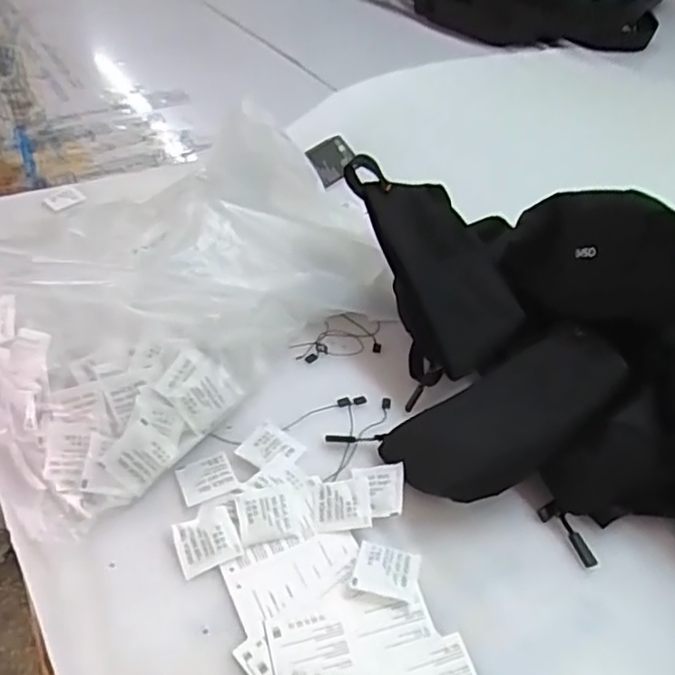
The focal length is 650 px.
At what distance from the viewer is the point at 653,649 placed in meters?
0.402

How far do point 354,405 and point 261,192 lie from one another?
0.240 meters

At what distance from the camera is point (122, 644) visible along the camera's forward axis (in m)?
0.394

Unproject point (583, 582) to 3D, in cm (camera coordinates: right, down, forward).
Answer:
(16.6, 16.5, 43.6)

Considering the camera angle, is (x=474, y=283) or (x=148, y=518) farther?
(x=474, y=283)

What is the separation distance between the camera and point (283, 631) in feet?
1.311

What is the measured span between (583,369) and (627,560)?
0.136 metres

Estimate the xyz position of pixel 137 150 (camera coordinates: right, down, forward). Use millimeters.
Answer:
(-291, -272, 940)

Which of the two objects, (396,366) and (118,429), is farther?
(396,366)

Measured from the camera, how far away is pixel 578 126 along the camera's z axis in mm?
1239

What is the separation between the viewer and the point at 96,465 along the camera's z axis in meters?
0.457

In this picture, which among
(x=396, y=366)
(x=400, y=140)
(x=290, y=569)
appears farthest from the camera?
(x=400, y=140)

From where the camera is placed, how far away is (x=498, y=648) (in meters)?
0.399

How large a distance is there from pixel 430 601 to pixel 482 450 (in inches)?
4.17

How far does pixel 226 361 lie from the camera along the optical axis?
0.532 meters

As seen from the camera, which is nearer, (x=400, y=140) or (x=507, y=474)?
(x=507, y=474)

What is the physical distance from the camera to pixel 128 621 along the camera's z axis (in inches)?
15.99

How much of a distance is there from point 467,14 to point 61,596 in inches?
52.67

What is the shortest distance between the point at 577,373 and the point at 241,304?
25.7 centimetres

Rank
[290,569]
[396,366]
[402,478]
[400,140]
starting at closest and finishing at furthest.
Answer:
[290,569] < [402,478] < [396,366] < [400,140]

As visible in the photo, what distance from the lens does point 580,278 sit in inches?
20.50

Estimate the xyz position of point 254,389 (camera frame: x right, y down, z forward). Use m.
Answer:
(-0.070, 0.044, 0.546)

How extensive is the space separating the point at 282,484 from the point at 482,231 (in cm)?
34.8
